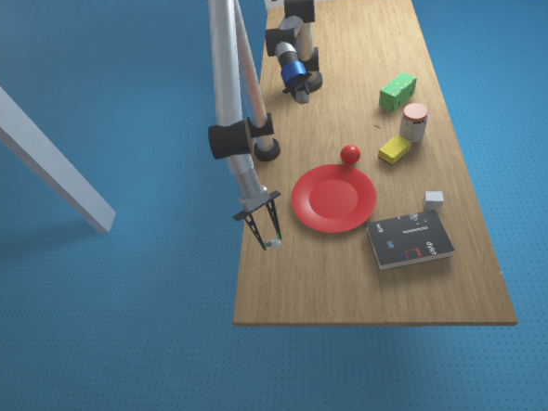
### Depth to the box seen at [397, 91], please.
4.2 feet.

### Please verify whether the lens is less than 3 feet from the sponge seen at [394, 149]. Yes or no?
No.

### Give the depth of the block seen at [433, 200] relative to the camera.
3.4 feet.

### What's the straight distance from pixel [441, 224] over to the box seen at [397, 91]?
1.8 feet.

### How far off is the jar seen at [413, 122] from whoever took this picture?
3.8 feet.

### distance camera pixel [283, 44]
4.0 feet.

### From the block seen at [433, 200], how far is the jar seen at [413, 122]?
0.9 feet.

